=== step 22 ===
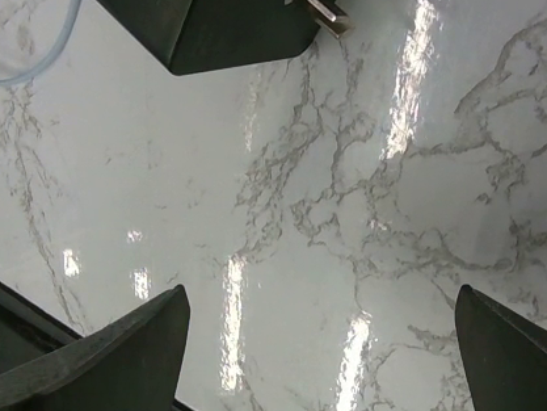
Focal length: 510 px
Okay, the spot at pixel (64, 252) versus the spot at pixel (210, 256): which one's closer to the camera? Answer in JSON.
{"result": "spot at pixel (210, 256)"}
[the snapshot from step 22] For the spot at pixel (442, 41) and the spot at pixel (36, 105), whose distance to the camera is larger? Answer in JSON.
{"result": "spot at pixel (36, 105)"}
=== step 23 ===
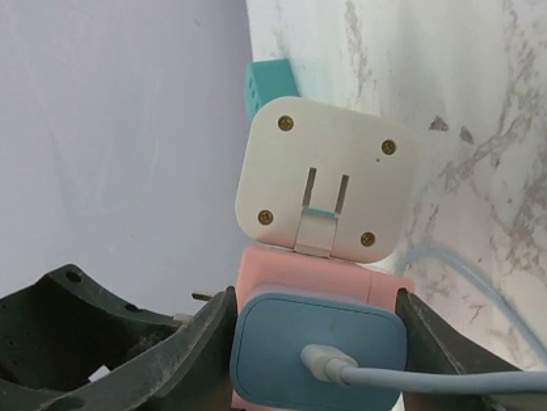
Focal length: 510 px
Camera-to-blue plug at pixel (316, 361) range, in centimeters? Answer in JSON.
{"result_cm": 11.8}
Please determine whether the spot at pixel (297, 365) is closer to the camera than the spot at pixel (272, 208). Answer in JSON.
{"result": true}
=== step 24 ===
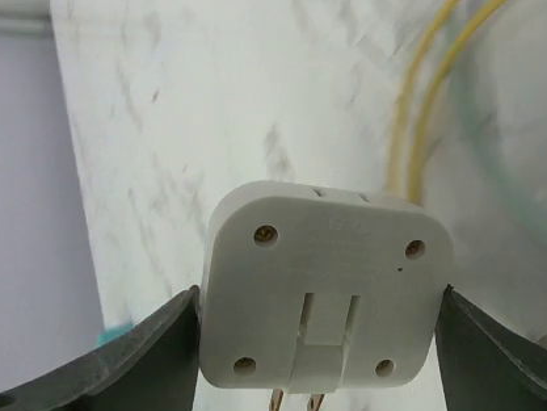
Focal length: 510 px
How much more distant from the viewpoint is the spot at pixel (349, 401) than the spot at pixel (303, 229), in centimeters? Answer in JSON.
{"result_cm": 9.3}
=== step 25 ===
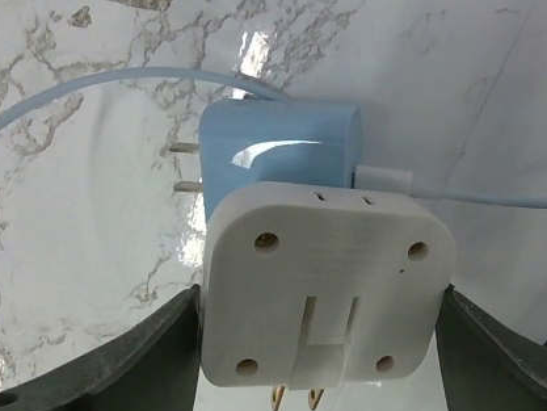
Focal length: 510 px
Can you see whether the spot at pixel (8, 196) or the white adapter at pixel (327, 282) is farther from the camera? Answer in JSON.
{"result": "spot at pixel (8, 196)"}
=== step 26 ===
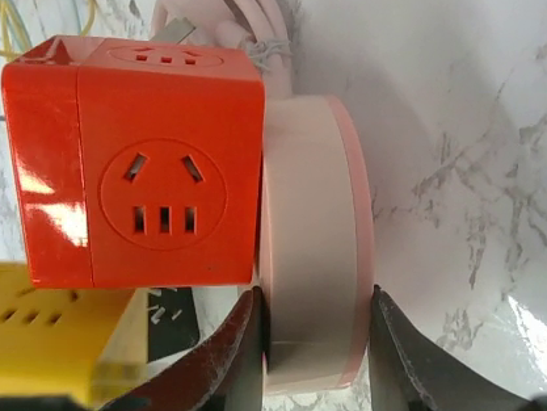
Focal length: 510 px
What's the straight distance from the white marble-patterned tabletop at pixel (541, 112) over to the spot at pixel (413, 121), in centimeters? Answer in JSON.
{"result_cm": 4.5}
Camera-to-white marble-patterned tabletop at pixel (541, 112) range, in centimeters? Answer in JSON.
{"result_cm": 15.0}
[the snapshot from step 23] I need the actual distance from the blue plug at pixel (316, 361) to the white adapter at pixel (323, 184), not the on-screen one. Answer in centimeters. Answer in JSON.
{"result_cm": 8.3}
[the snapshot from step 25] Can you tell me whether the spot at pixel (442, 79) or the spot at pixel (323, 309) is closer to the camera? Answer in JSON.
{"result": "spot at pixel (323, 309)"}
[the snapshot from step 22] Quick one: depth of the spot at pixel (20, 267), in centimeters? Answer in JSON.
{"result_cm": 33.6}
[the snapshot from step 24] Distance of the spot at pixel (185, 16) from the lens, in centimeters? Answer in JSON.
{"result_cm": 30.5}
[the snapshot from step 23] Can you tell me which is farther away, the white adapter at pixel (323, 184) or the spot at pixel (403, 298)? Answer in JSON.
{"result": "white adapter at pixel (323, 184)"}
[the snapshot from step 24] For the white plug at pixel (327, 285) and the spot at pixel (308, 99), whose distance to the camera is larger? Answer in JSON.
{"result": "spot at pixel (308, 99)"}
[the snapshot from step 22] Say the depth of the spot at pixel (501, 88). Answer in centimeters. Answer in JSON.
{"result_cm": 13.3}
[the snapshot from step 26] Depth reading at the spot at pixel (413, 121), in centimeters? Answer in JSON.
{"result_cm": 18.3}
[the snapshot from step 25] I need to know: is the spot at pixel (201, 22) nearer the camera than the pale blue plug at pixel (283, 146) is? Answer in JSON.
{"result": false}
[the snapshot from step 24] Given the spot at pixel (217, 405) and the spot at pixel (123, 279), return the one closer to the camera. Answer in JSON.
{"result": "spot at pixel (217, 405)"}
